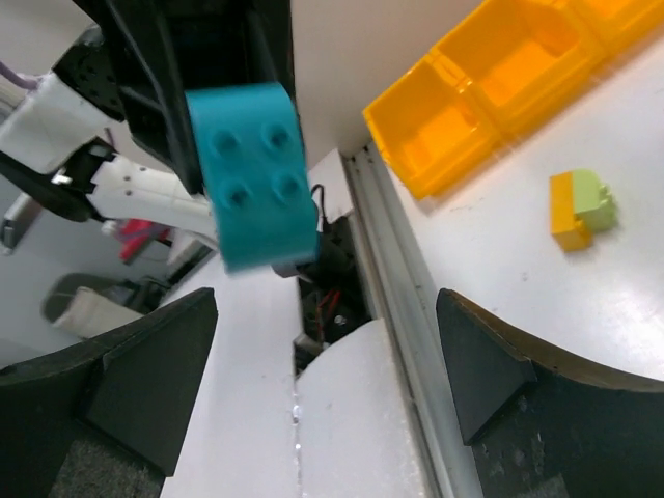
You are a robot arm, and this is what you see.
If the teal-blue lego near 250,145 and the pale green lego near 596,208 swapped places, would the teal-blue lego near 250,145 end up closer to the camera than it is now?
No.
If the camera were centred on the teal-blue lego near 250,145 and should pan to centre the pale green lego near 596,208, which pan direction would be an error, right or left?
Left.
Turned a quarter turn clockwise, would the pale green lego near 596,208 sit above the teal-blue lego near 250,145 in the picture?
No.
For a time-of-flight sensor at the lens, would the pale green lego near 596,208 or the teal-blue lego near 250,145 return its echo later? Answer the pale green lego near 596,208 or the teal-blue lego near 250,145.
The pale green lego.
